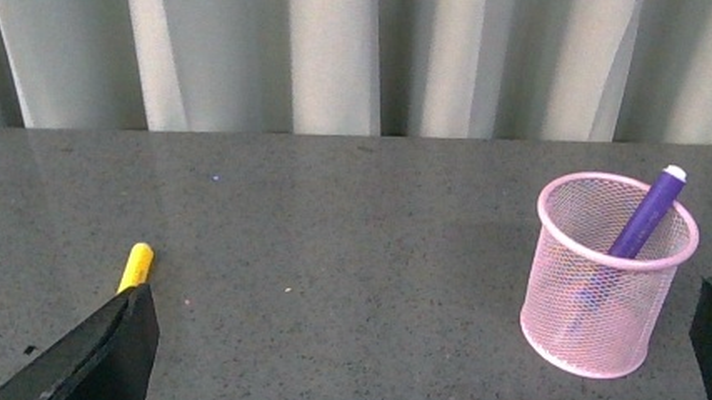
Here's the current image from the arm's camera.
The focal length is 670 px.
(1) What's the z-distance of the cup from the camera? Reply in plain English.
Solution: From the viewpoint of this photo, the cup is 0.369 m away.
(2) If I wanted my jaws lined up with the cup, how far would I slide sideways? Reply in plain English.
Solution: Measured left/right from the fingertips, the cup sits 0.131 m to the right.
